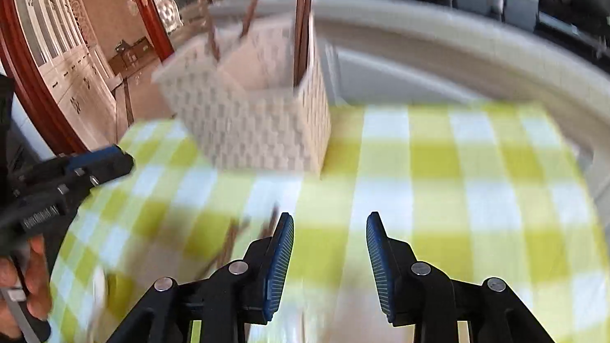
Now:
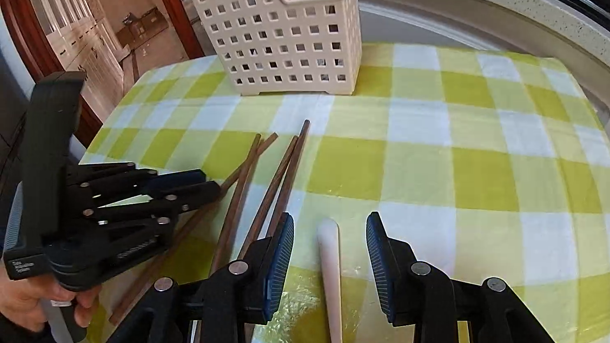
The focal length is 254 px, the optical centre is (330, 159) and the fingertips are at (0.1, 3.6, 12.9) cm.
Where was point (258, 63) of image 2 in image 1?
[229, 145]
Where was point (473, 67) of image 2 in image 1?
[445, 132]
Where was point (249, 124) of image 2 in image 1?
[225, 203]
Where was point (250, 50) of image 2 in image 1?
[219, 133]
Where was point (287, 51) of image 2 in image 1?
[253, 137]
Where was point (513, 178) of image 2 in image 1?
[472, 261]
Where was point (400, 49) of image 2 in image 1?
[371, 118]
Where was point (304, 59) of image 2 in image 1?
[270, 145]
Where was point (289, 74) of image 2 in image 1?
[258, 156]
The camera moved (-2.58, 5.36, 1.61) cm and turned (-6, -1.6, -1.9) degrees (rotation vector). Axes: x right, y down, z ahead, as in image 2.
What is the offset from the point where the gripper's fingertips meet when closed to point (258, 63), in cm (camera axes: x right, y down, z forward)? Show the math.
In image 1: (229, 145)
Lens distortion: too large to triangulate
Depth by eye ≈ 24.1 cm
Right of the camera ≈ -7.4 cm
Down from the camera ≈ -9.8 cm
From the fingertips = (right, down, depth) - fingertips = (-7.4, -9.8, 24.1) - (0.1, 3.6, 12.9) = (-7.5, -13.4, 11.2) cm
Between the fingers? no
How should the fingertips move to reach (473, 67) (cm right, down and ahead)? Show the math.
In image 1: (445, 132)
Lens distortion: too large to triangulate
Depth by eye ≈ 25.7 cm
Right of the camera ≈ 17.3 cm
Down from the camera ≈ -11.0 cm
From the fingertips = (right, down, depth) - fingertips = (17.3, -11.0, 25.7) - (0.1, 3.6, 12.9) = (17.2, -14.6, 12.8) cm
Between the fingers? no
